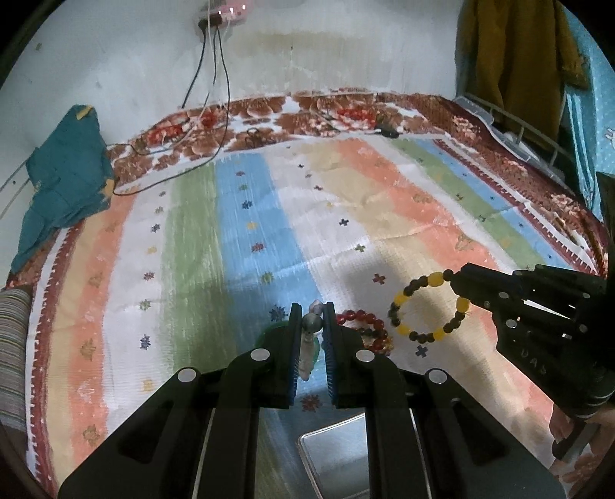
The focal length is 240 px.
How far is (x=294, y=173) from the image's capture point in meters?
0.494

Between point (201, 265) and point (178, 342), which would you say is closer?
point (178, 342)

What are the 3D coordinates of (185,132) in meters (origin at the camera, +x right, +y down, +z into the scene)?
(-0.430, -0.413, 0.644)

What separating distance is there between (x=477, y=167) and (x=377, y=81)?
0.565 metres

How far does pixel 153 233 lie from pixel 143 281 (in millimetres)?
110

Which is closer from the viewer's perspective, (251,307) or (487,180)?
(251,307)

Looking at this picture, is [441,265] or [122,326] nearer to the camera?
[122,326]

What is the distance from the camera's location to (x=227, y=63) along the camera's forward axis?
0.591 m

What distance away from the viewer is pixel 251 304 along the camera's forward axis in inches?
11.42

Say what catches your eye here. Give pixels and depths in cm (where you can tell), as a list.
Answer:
- bangle (267, 333)
- ring (436, 277)
- pale pink-and-grey bead bracelet (312, 323)
- bed rail (529, 128)
- metal tray (334, 453): 16.9 cm
- striped bedspread (269, 200): 42.8 cm

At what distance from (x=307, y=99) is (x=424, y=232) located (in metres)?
0.660

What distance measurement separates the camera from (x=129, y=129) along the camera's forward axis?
604 mm

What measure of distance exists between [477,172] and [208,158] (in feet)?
2.633

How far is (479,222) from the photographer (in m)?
0.410

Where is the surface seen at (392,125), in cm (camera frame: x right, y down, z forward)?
(28.7, -45.4, 71.5)

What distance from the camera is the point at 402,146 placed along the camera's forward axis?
2.056ft

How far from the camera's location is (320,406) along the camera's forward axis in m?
0.209

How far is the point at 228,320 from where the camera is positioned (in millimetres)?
273
